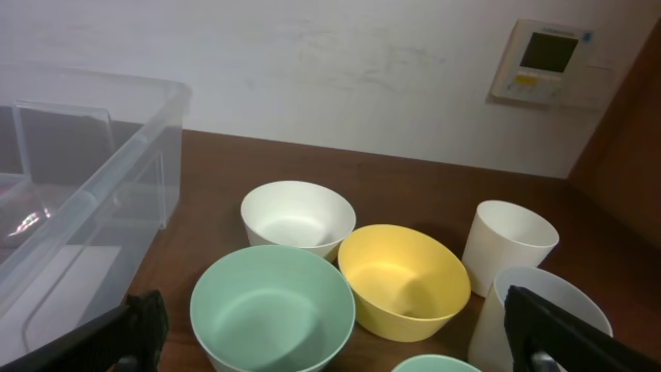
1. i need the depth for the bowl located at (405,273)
Close to 352mm.
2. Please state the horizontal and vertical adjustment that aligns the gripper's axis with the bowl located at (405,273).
You'd move 80mm right and 159mm down.
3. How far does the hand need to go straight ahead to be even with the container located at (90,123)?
295mm forward.
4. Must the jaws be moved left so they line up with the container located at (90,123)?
Yes
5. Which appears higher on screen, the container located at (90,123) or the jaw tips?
In the picture, the container located at (90,123) appears higher than the jaw tips.
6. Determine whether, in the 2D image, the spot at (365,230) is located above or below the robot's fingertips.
The spot at (365,230) appears above the robot's fingertips in the 2D image.
